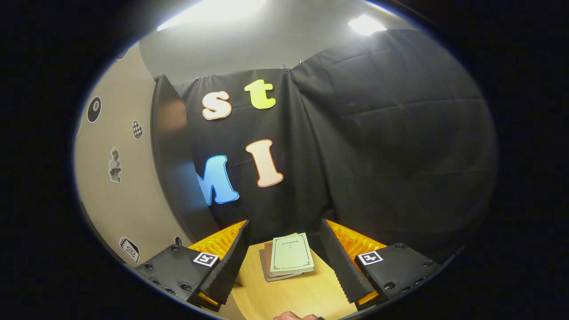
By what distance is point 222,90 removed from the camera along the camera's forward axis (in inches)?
32.15

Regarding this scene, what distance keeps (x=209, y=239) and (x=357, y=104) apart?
78.2 cm

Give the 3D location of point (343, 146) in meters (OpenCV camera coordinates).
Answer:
(0.314, -0.106, 0.715)

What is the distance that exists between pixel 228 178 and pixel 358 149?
2.404 ft

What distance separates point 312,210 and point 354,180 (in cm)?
36.2

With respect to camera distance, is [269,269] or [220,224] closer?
[269,269]

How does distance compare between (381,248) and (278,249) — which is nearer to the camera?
(381,248)

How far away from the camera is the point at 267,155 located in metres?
0.869

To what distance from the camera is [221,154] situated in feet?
2.559

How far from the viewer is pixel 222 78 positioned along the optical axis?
823 mm

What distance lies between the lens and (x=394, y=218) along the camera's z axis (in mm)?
499

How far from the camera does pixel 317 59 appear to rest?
74.5 cm

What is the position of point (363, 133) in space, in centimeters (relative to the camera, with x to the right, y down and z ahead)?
(38.2, -16.8, 60.5)

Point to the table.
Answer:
(289, 298)

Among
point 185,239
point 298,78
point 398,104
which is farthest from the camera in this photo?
point 298,78

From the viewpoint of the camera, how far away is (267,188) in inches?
33.42

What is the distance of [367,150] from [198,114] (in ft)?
3.309

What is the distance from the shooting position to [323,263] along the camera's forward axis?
482 millimetres
